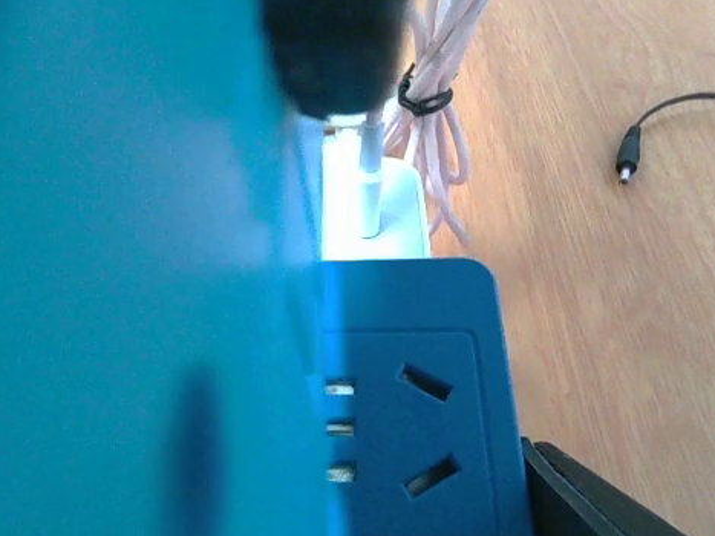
Estimate depth: the spot at pixel x=450, y=356. [centimeters] Use a full sentence.
=> The range from the camera to the spot at pixel x=450, y=356 is 9.3 centimeters.
Please determine how far apart the spot at pixel x=652, y=473 and the spot at pixel x=545, y=418 are. [centimeters] Use a full sentence.
=> From the spot at pixel x=652, y=473 to the spot at pixel x=545, y=418 it is 3.2 centimeters.
If you stretched a string from the spot at pixel x=437, y=32 straight to the spot at pixel x=450, y=356, how long would it be, in centimeters? Use a full sentence.
=> The spot at pixel x=437, y=32 and the spot at pixel x=450, y=356 sit about 9.8 centimeters from each other.
Compute the depth of the spot at pixel x=545, y=418 in camera coordinates. [centimeters] Use a full sentence.
=> The depth of the spot at pixel x=545, y=418 is 18.8 centimeters.
What's the difference between how far the spot at pixel x=706, y=100 is and how far the spot at pixel x=652, y=473 is from the camera, in centimeters? Use a full sentence.
=> The depth offset of the spot at pixel x=706, y=100 relative to the spot at pixel x=652, y=473 is 10.4 centimeters.
Which is farther away in this picture, the spot at pixel x=421, y=89 or the spot at pixel x=551, y=383? Use a full sentence.
=> Measured from the camera, the farther of the spot at pixel x=421, y=89 and the spot at pixel x=551, y=383 is the spot at pixel x=551, y=383.
What's the distance from my viewpoint to the spot at pixel x=437, y=32, in centimeters? Use a full sentence.
=> From the viewpoint of this photo, the spot at pixel x=437, y=32 is 15.6 centimeters away.
